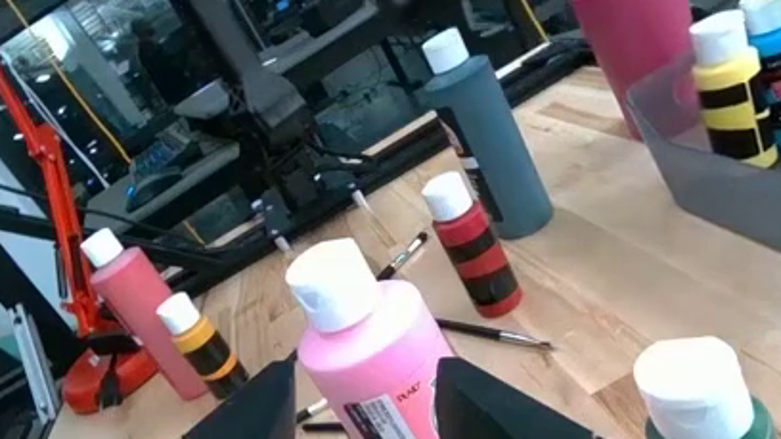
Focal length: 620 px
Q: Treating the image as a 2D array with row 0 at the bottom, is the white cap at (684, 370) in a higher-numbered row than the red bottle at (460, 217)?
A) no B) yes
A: A
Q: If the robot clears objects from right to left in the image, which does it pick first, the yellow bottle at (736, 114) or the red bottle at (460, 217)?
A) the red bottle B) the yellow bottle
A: B
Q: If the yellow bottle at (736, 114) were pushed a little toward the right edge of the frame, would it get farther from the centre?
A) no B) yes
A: B
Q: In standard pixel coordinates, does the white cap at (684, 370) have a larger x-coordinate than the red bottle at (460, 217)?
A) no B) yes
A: B
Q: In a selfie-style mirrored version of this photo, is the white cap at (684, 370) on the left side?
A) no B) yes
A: B
